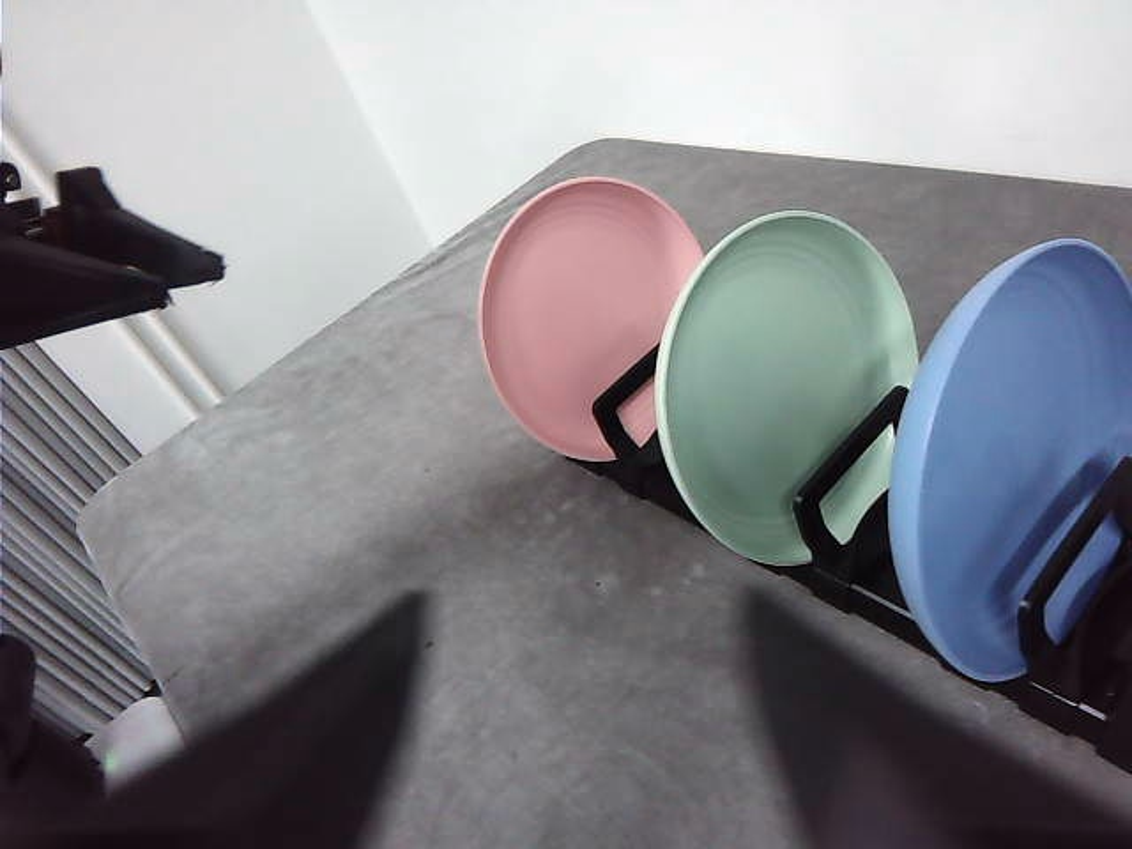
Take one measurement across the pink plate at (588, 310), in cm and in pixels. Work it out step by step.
Actual size ≈ 19.4 cm
Edges: (550, 447), (613, 180)
Size in pixels = √((613 − 550)² + (447 − 180)²) = 274 px
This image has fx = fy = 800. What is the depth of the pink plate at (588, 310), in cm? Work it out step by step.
Depth = focal length × actual size ÷ size in pixels = 800 × 19.4 ÷ 274 = 56.6 cm
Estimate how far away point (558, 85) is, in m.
1.091
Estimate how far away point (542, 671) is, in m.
0.486
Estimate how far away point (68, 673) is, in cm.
152.1
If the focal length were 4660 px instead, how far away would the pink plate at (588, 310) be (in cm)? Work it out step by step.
Depth = focal length × actual size ÷ size in pixels = 4660 × 19.4 ÷ 274 = 329.9 cm
